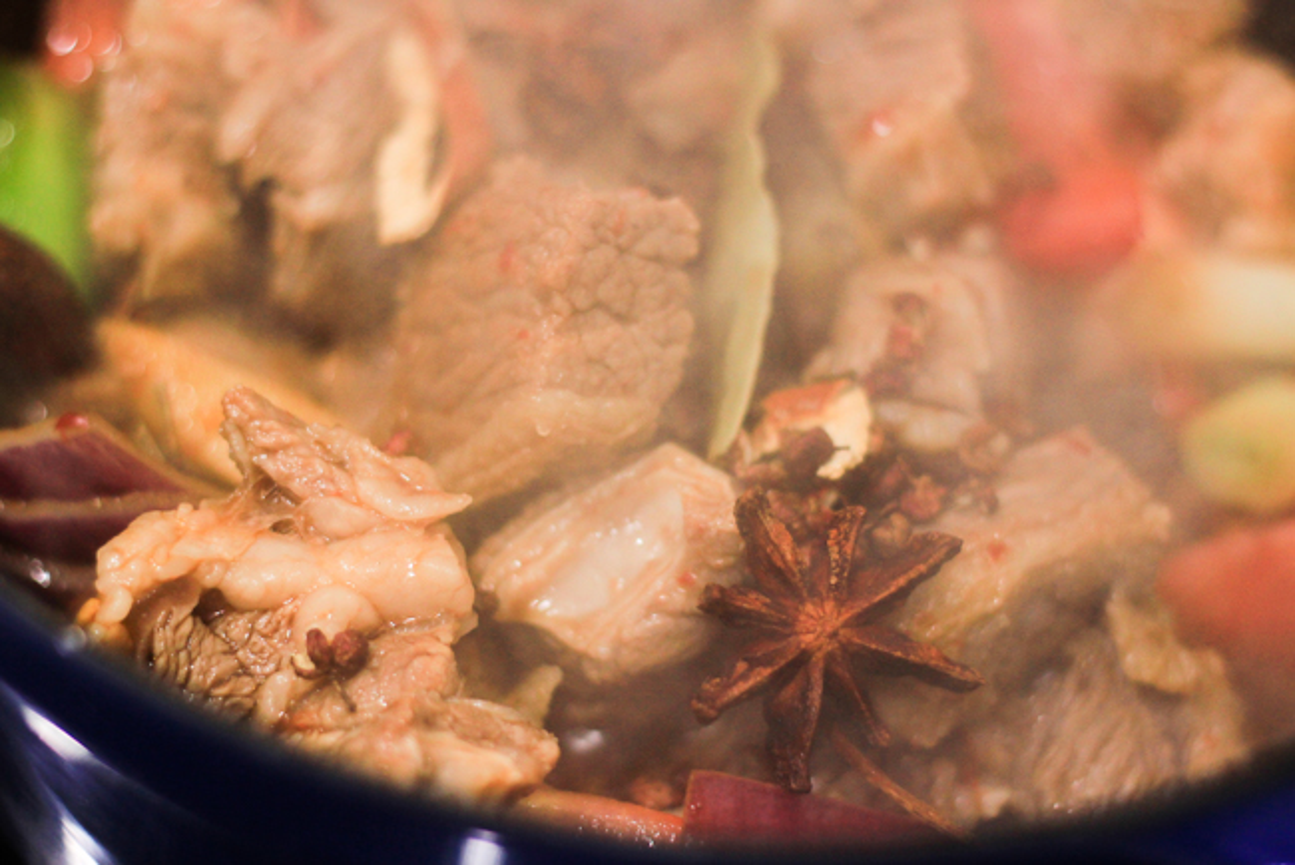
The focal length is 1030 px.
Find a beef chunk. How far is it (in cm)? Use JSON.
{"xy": [319, 608], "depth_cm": 9.8}
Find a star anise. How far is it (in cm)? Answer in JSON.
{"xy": [821, 628], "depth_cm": 11.2}
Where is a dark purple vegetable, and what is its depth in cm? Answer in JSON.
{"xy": [785, 816], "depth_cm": 9.3}
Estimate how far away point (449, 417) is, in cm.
11.4
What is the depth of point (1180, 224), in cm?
15.0
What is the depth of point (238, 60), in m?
0.146
